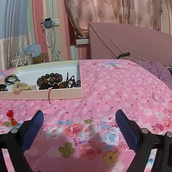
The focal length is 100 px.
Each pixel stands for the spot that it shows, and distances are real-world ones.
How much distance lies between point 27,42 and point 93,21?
2.814 ft

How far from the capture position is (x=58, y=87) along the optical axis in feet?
0.941

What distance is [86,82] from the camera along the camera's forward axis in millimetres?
323

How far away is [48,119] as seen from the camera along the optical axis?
0.645 feet

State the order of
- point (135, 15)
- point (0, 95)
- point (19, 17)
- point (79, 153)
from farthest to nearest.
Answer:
1. point (135, 15)
2. point (19, 17)
3. point (0, 95)
4. point (79, 153)

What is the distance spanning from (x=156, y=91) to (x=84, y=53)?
1025 mm

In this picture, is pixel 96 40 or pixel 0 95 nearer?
pixel 0 95

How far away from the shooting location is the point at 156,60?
3.675 ft

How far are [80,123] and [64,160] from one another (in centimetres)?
8.4

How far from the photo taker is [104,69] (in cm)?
38.7

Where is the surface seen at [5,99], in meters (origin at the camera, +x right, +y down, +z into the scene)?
(-0.265, 0.050, 0.247)

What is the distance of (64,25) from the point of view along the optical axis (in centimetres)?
97.3

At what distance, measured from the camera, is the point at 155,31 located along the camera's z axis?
99.5cm

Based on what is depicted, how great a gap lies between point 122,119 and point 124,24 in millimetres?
1241

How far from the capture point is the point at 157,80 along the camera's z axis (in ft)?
1.045

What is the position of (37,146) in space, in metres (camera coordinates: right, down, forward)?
(-0.083, 0.108, 0.136)

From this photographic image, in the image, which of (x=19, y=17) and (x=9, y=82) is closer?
(x=9, y=82)
